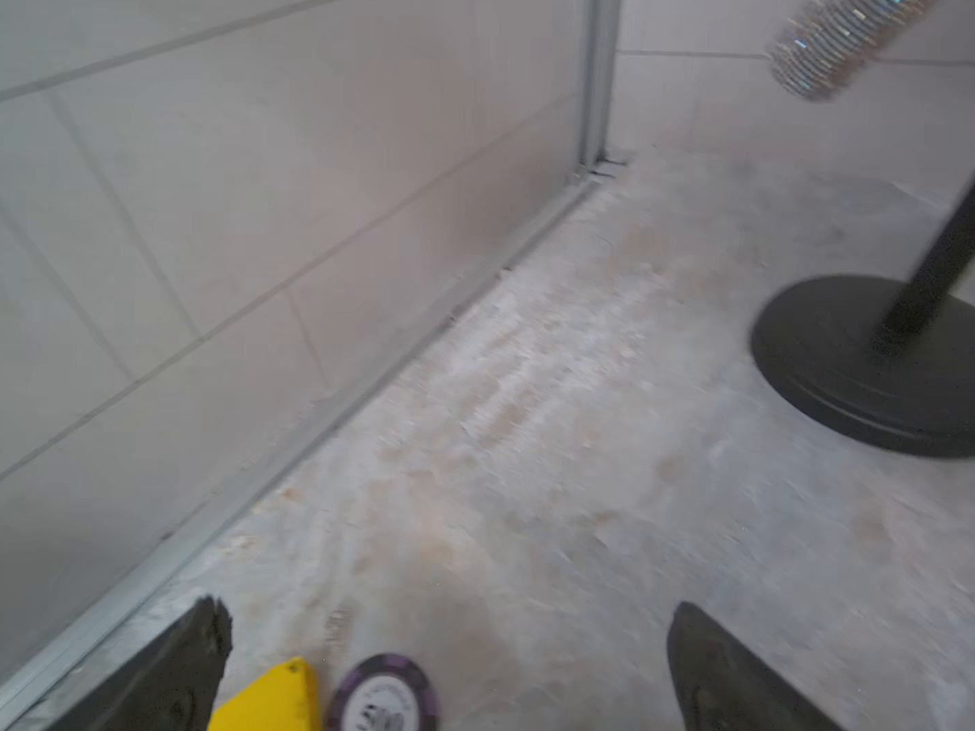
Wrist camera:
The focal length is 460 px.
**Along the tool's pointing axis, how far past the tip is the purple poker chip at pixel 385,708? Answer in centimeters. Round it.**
roughly 3 cm

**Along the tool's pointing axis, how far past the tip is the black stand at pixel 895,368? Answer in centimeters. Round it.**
roughly 14 cm

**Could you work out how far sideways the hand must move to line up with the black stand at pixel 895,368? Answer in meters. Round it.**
0.22 m right

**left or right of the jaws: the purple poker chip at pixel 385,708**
left

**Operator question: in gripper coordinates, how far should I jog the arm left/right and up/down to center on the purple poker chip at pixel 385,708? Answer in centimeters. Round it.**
2 cm left / 9 cm down

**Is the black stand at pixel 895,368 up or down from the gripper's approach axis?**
down

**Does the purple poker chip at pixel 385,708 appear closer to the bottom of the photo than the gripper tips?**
yes

